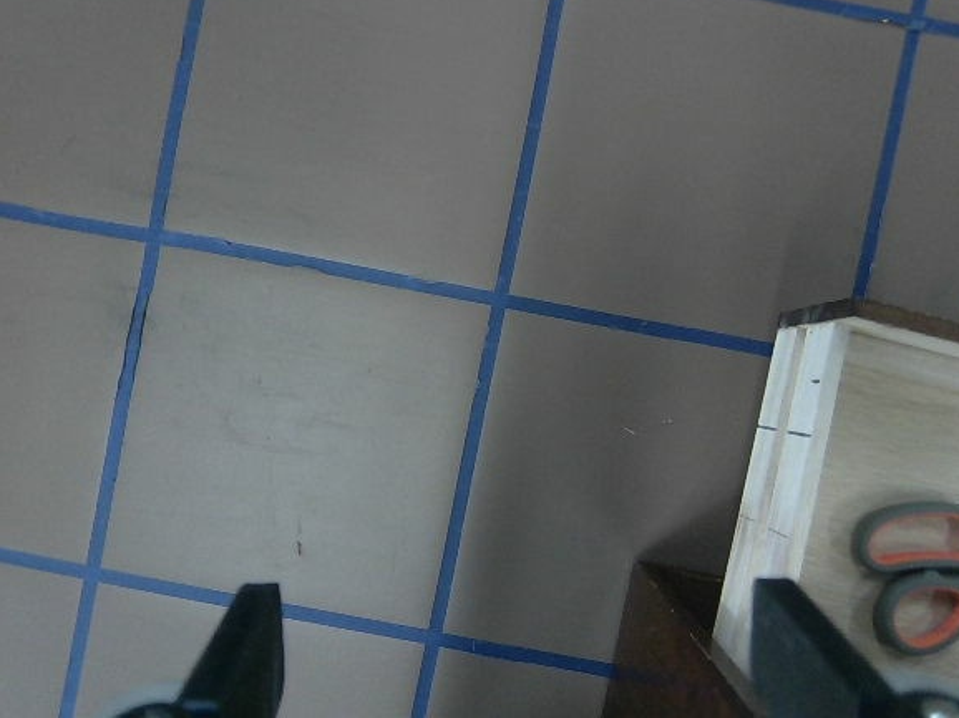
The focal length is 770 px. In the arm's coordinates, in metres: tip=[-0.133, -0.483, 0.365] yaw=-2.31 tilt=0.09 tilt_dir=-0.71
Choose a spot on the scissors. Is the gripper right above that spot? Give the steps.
Scissors: pixel (918, 543)
Where the gripper would land: (473, 397)
Gap right in the image ≈ 0.233 m
Gap up in the image ≈ -0.067 m
Image right, in the arm's axes = (cos(yaw), sin(yaw)) = (cos(-2.31), sin(-2.31)) = (-0.674, -0.739)
Image up, in the arm's axes = (-sin(yaw), cos(yaw)) = (0.739, -0.674)
Move = gap right × image right + gap up × image up = 0.233 × (-0.674, -0.739) + (-0.067) × (0.739, -0.674) = (-0.207, -0.127) m
New position = tip + move = (-0.133, -0.483) + (-0.207, -0.127) = (-0.340, -0.610) m
Distance to move = √((-0.207)² + (-0.127)²) = 0.243 m
Lined up (within 0.02 m)? 0.243 ≥ 0.02, so no
